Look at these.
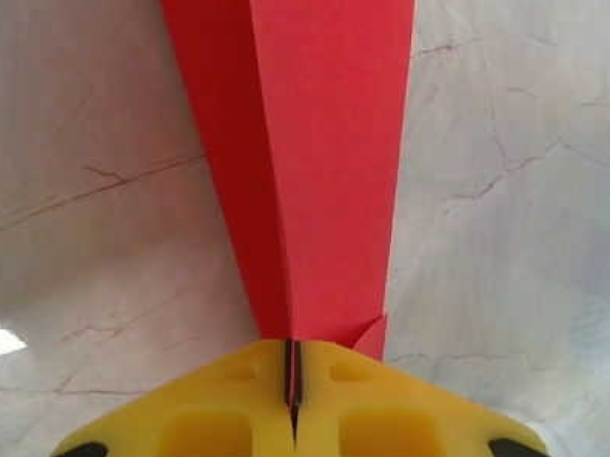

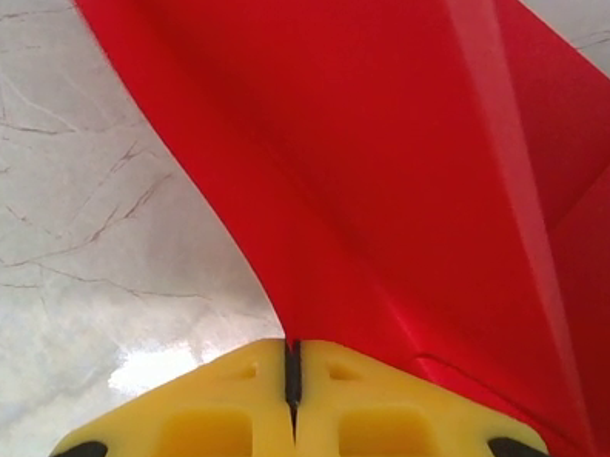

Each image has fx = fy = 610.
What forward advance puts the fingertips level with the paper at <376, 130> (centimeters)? 3.3
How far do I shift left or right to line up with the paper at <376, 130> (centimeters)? right by 1.5
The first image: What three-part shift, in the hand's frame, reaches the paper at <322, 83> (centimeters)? right by 0.6, then up by 2.7, then forward by 5.6
